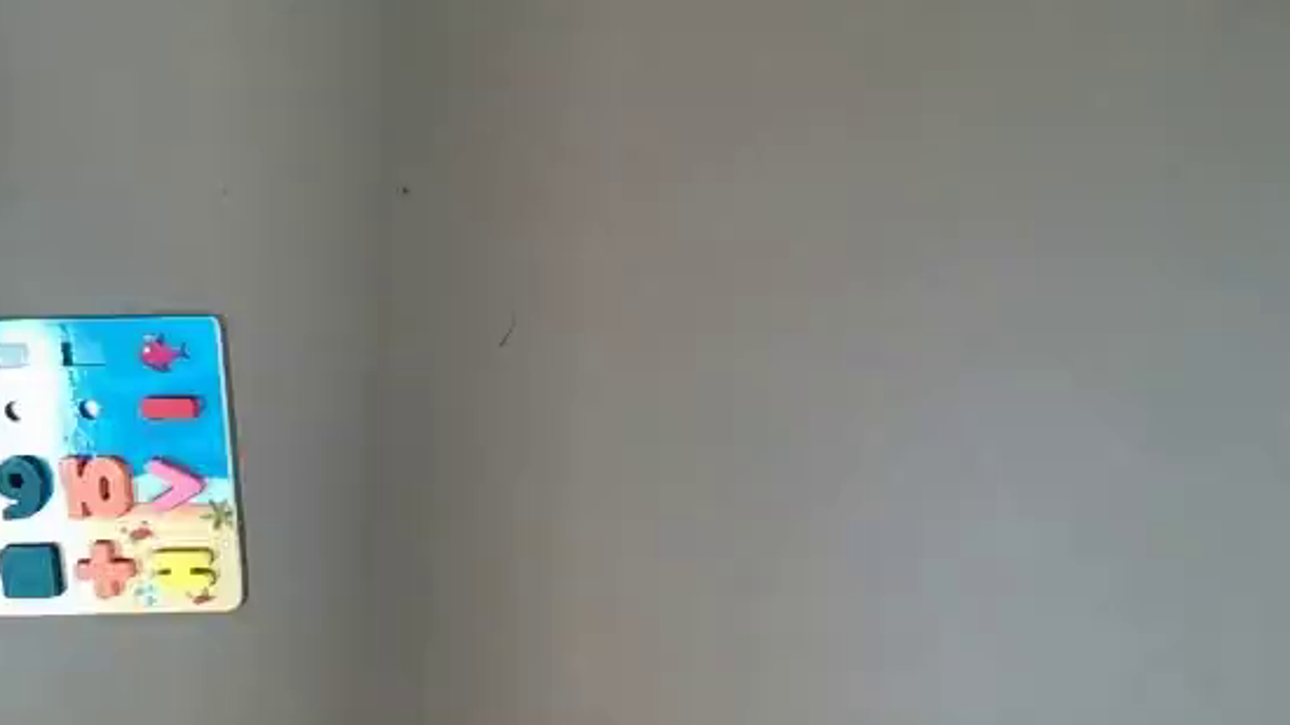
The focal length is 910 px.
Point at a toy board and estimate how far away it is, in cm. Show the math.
Pixel: (34, 468)
Opposite edges: (33, 321), (39, 614)
Size in pixels = √((39 - 33)² + (614 - 321)²) = 293 px
Physical size ≈ 17.9 cm
Distance = focal length · physical size / size in pixels = 910 · 17.9 / 293 = 55.6 cm
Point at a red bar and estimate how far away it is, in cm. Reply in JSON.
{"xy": [165, 409], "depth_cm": 53.4}
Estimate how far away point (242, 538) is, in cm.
54.9
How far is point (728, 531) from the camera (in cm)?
54.6
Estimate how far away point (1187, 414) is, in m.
0.531
